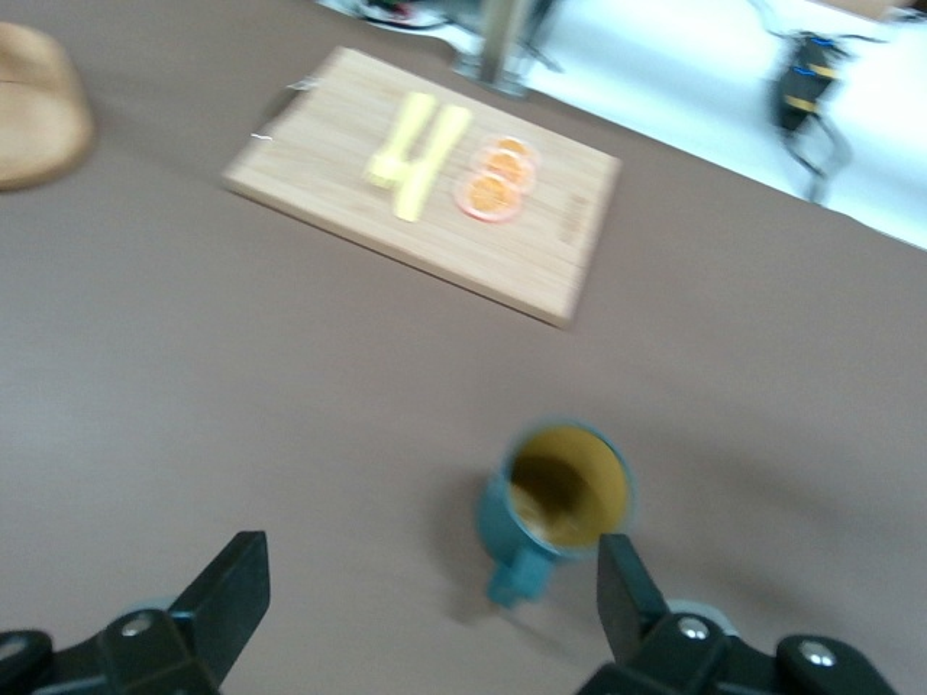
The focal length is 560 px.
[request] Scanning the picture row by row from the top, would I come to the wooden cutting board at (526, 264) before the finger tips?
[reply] Yes.
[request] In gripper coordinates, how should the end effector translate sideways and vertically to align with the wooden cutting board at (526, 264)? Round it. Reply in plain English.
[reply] Go 2 in right and 4 in up.
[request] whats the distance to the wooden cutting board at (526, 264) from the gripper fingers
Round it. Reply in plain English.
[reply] The gap is 15 in.
